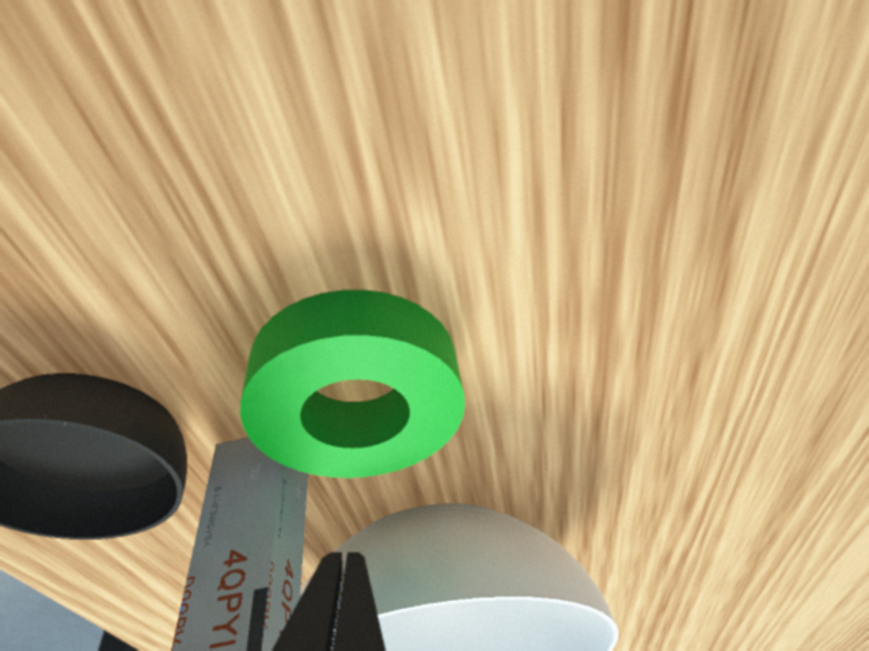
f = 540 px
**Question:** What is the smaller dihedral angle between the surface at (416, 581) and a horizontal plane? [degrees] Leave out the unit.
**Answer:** 81

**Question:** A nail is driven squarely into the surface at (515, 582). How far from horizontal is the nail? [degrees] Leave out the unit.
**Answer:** 3

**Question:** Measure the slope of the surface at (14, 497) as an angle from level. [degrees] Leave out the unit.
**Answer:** 81

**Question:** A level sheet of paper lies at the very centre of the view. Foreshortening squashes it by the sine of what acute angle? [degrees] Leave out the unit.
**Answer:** 47

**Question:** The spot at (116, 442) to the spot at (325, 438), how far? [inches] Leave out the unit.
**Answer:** 2.7

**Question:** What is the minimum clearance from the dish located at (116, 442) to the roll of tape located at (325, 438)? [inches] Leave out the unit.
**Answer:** 1.0

